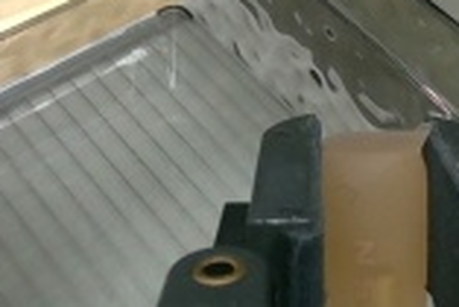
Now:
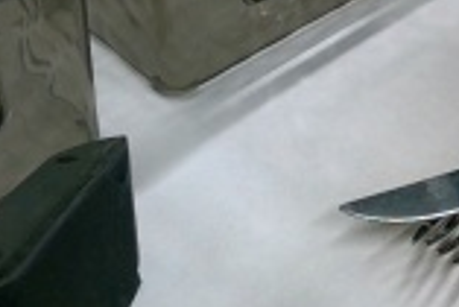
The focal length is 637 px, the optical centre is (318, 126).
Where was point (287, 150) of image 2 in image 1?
out of view
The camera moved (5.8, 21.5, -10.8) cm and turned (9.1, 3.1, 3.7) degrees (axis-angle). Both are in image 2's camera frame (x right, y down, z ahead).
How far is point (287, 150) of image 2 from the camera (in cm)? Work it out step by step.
In image 1: out of view, so can't triangulate
Depth ≈ 24.1 cm
